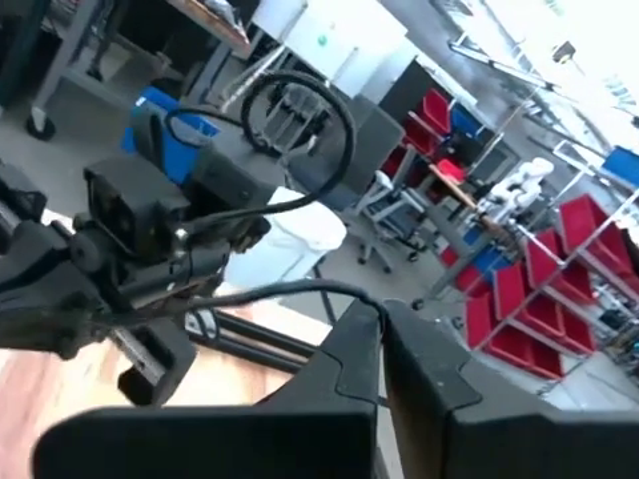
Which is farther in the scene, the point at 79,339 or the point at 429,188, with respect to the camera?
the point at 429,188

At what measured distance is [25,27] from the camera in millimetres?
2000

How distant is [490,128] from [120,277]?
5127 millimetres

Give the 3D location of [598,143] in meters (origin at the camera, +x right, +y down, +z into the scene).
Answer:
(3.093, -1.070, 4.607)

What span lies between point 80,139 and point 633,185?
327.6cm

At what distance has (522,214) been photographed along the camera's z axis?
3.302 m

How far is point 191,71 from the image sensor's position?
302.7cm

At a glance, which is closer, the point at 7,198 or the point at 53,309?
the point at 53,309

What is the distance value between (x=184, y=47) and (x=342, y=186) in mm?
1440

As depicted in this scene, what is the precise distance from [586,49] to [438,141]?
1.653 m

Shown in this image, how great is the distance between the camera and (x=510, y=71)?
477.6cm

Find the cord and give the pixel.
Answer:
[325,285]

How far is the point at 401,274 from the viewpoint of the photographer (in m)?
4.068

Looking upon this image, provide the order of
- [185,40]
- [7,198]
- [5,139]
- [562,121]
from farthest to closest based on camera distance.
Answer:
1. [562,121]
2. [185,40]
3. [5,139]
4. [7,198]

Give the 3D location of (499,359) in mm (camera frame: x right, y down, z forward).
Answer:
(1335, 892, 3112)

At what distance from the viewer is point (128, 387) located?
255mm

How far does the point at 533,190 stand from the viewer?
3167 mm

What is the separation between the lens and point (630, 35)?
359.3 cm
